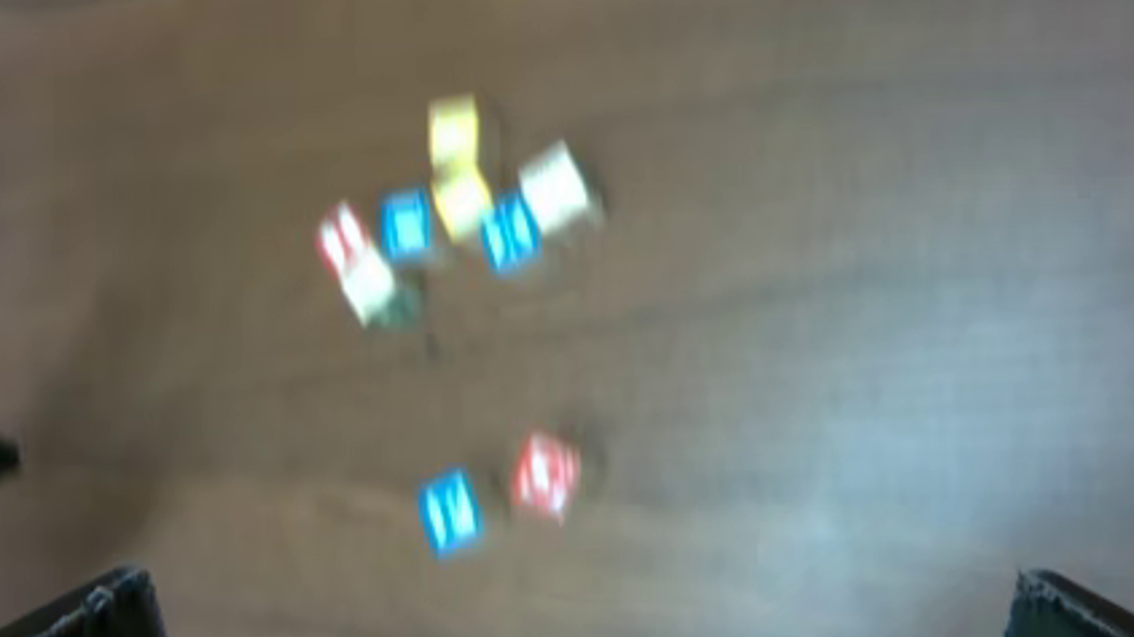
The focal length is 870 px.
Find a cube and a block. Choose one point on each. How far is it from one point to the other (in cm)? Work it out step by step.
Cube: at (452, 512), depth ≈ 43.2 cm
Block: at (511, 229), depth ≈ 45.5 cm
Difference across the image ≈ 14.4 cm
Depth difference = 45.5 - 43.2 = 2.3 cm
Total distance = √(difference across the image² + depth difference²) = √(14.4² + 2.3²) = 14.6 cm
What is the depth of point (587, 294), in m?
0.462
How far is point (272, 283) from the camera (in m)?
0.554
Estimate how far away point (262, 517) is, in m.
0.517
